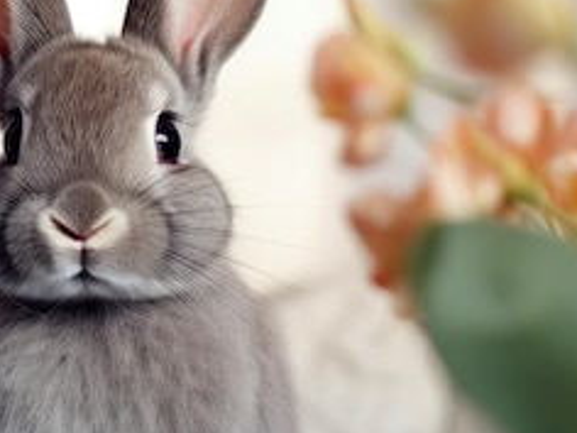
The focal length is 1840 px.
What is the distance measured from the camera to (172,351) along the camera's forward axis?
873 mm

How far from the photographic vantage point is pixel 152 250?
0.85 meters

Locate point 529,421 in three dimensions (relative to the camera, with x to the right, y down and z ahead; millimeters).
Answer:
(68, 58, 528)

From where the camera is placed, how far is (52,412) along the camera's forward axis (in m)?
0.86

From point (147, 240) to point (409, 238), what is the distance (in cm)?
20

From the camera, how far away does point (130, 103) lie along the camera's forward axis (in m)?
0.87

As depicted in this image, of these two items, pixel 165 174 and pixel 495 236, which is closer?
pixel 495 236

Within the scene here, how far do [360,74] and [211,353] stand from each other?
0.22 meters

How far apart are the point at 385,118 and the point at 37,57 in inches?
9.0

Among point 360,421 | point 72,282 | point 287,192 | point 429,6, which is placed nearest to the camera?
point 429,6

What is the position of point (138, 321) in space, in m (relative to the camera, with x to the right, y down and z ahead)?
(-0.07, 0.05, 0.87)

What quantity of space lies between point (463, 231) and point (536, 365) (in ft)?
0.15

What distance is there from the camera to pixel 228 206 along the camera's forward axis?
2.97ft

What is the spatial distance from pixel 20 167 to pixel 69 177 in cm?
3

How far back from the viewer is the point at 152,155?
0.87 metres

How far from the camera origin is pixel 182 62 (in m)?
0.92

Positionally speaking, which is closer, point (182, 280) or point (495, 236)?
point (495, 236)

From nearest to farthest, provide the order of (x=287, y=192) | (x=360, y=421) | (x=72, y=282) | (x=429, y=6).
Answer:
(x=429, y=6)
(x=72, y=282)
(x=360, y=421)
(x=287, y=192)

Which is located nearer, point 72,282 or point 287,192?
point 72,282

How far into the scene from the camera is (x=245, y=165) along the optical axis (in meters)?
2.87

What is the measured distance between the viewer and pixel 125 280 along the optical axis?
0.84m

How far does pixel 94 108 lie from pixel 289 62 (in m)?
2.01

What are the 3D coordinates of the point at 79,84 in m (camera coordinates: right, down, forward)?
(-0.10, -0.06, 0.86)
